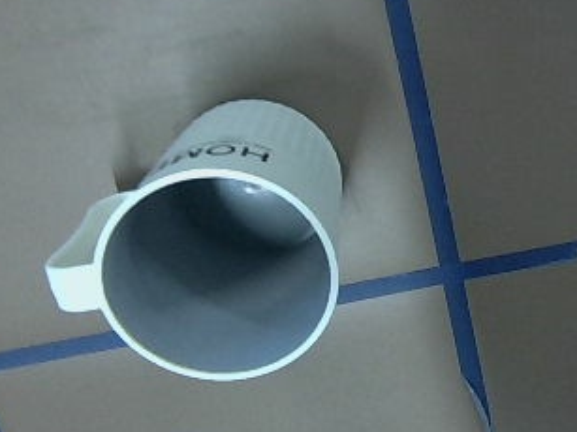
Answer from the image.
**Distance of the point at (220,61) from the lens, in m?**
0.378m, roughly.

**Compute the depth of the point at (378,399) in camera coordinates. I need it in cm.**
Its depth is about 44.1cm.

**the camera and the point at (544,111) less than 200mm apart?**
no

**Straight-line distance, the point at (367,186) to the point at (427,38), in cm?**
Best guess: 7.4cm.

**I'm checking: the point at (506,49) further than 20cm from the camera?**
yes

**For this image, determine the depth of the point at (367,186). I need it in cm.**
Somewhere near 39.5cm.

